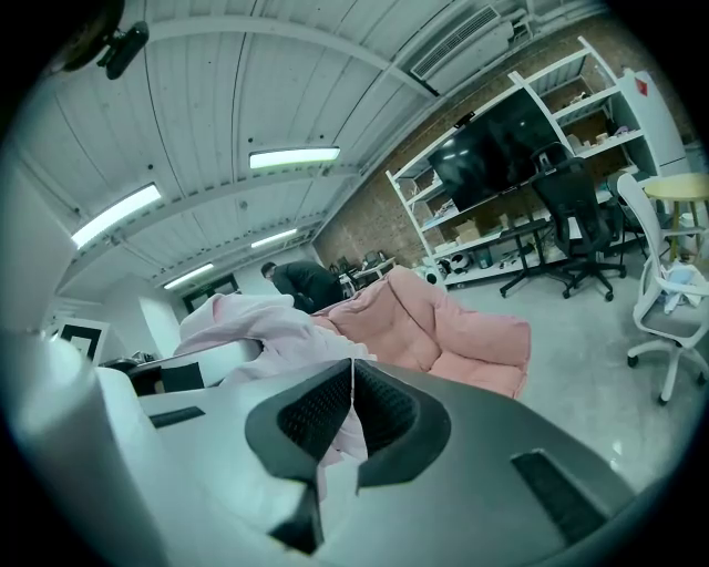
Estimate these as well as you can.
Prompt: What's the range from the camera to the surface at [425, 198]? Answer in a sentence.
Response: Looking through the camera, the surface at [425, 198] is about 2.34 m away.

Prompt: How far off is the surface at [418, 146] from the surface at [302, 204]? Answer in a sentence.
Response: The segment joining the surface at [302, 204] and the surface at [418, 146] has a length of 2.78 m.

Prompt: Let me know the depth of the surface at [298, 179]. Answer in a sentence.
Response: The camera's distance to the surface at [298, 179] comes out to 2.47 m.

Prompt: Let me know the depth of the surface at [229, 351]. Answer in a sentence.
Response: The camera sees the surface at [229, 351] at a depth of 0.11 m.

